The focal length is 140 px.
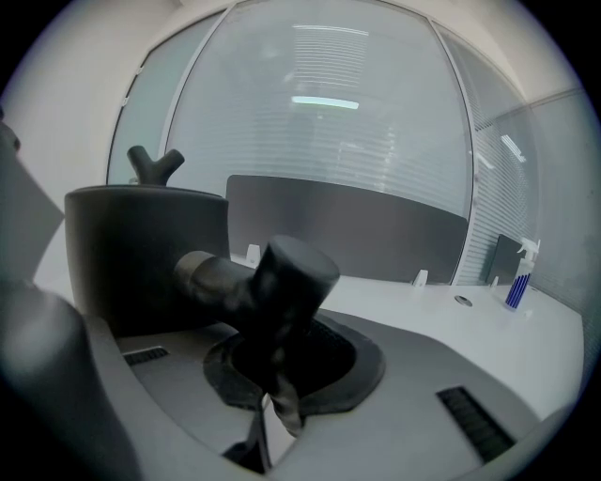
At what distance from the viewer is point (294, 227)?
0.389 m

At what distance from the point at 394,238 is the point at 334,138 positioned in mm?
339

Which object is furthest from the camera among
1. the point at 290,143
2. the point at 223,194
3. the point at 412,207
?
the point at 223,194

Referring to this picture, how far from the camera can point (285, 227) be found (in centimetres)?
39.2

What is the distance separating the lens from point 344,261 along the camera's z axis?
1.292 ft

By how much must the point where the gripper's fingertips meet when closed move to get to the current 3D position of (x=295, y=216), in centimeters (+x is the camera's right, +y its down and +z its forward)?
(-0.5, -11.3, 27.6)

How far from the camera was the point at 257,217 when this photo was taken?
0.395 m

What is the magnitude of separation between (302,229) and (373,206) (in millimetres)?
202

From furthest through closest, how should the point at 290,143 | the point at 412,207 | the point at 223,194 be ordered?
the point at 223,194, the point at 290,143, the point at 412,207

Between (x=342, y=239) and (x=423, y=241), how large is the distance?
26.2 centimetres

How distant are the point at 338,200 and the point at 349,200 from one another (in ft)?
0.099

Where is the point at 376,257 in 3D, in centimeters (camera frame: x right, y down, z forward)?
(22.2, 5.6, 38.0)

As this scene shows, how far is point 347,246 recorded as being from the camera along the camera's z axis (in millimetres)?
383

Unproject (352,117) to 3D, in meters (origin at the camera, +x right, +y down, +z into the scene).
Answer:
(0.162, -0.368, 0.341)

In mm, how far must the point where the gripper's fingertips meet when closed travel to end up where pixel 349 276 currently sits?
342

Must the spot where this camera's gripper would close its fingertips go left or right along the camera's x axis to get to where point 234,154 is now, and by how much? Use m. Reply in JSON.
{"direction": "left", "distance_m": 0.208}

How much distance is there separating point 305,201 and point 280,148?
190 mm

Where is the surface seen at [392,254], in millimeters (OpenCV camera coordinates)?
(274, 46, 371)

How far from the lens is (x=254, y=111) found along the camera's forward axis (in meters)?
0.367

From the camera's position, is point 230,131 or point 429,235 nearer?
point 429,235

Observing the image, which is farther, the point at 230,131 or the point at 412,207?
the point at 230,131

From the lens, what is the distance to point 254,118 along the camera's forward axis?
0.373m

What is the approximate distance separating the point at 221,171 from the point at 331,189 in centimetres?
36.8

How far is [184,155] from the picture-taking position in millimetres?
419

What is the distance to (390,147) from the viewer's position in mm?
346

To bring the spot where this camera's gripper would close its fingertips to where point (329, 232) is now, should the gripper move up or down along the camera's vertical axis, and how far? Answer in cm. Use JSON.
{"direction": "up", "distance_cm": 6.9}

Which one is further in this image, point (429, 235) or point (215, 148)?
point (215, 148)
